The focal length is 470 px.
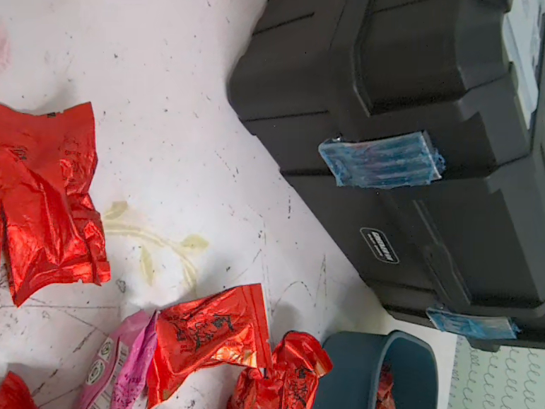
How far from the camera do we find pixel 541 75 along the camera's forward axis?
37.2cm

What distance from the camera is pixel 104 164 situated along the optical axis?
11.08 inches

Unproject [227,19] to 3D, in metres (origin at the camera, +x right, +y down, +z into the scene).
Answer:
(-0.038, -0.139, 0.377)

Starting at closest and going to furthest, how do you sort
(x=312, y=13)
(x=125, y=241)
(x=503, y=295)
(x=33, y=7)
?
(x=33, y=7) → (x=125, y=241) → (x=312, y=13) → (x=503, y=295)

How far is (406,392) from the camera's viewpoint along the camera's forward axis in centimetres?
56.5

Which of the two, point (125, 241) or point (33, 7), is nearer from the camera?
point (33, 7)

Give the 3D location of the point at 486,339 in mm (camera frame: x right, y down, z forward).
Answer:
(208, 127, 534)

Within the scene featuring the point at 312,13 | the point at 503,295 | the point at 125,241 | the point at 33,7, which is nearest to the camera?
the point at 33,7

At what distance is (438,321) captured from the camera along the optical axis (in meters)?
0.540

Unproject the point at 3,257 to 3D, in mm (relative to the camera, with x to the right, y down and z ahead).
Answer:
(-140, 26, 226)

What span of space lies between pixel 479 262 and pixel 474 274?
2.0cm

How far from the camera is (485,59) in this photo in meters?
0.287

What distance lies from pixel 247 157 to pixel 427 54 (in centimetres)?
16.1

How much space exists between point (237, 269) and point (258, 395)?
0.091m

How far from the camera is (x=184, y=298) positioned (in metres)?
0.338

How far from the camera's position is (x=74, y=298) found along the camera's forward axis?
0.264 metres

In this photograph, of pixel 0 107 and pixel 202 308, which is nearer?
pixel 0 107

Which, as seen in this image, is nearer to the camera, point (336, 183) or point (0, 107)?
point (0, 107)

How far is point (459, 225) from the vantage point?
1.307 ft

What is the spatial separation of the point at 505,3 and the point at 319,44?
0.333 feet

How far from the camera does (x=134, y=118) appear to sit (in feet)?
0.986

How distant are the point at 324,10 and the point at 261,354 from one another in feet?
0.753

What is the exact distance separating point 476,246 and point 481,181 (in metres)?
0.093
